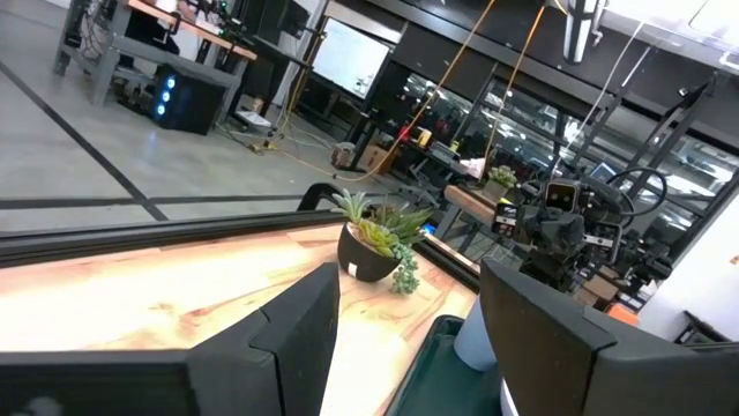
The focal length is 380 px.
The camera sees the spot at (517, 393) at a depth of 8.3 centimeters.
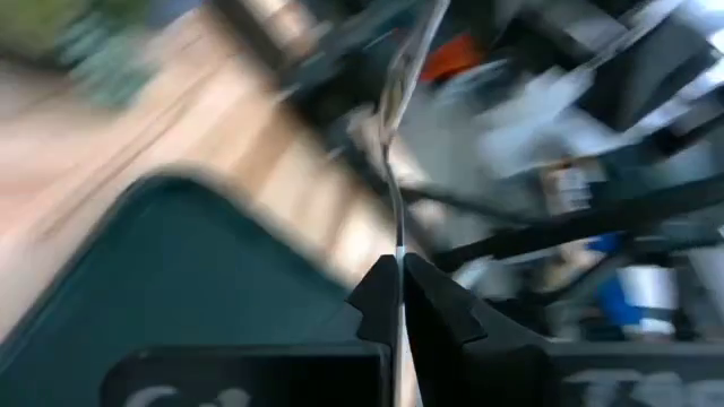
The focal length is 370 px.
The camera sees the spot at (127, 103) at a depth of 32.9 centimeters.
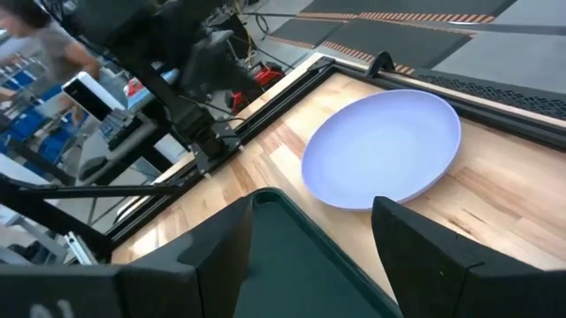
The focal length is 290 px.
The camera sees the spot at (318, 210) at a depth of 45.6 centimeters.
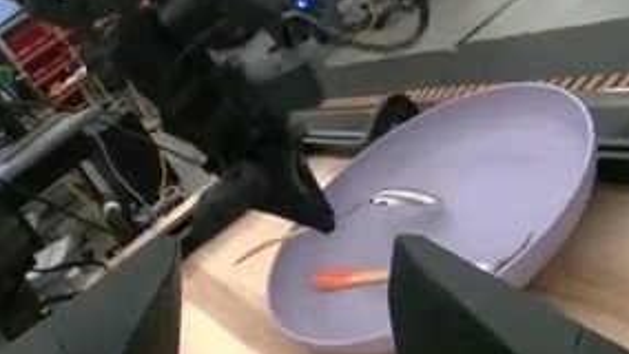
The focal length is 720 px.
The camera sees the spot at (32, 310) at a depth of 73.6 centimeters.
